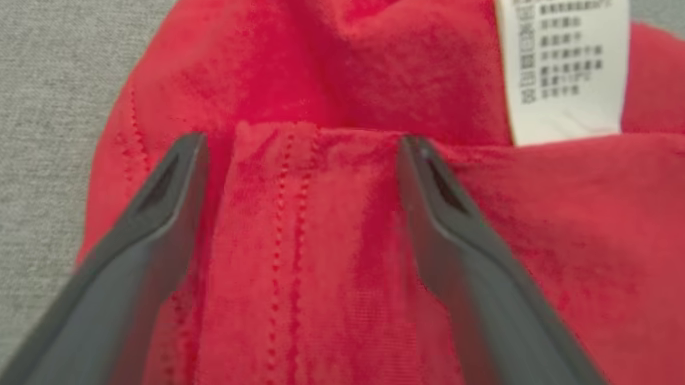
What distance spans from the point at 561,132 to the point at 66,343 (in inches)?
3.60

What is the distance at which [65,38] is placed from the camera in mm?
145

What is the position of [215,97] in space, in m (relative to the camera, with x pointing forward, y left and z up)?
(0.103, 0.027, 0.021)

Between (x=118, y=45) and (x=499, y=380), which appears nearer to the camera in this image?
(x=499, y=380)

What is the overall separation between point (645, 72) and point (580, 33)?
0.018 m

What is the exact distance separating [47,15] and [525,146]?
0.153m

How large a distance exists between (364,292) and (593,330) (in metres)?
0.043

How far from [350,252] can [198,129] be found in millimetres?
41

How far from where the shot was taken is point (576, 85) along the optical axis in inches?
3.70

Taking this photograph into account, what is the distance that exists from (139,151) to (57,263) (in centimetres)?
3.6

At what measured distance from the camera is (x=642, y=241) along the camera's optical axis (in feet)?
0.334

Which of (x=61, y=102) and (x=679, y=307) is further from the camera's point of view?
(x=61, y=102)

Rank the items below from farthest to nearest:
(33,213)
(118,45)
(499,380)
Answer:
(118,45), (33,213), (499,380)

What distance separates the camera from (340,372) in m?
0.092

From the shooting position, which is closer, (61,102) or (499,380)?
(499,380)

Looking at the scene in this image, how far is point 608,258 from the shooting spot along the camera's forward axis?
100 mm

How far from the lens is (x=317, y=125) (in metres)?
0.102

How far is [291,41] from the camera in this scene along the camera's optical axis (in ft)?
0.343

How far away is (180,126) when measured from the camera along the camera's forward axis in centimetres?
10.1

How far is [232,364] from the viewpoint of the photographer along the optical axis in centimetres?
8.9

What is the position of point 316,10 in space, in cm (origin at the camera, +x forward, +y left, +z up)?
(10.0, 0.5, 3.9)

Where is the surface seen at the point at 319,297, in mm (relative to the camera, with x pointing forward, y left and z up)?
(94, 4, -19)

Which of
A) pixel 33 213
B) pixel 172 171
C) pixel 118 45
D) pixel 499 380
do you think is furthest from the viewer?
pixel 118 45
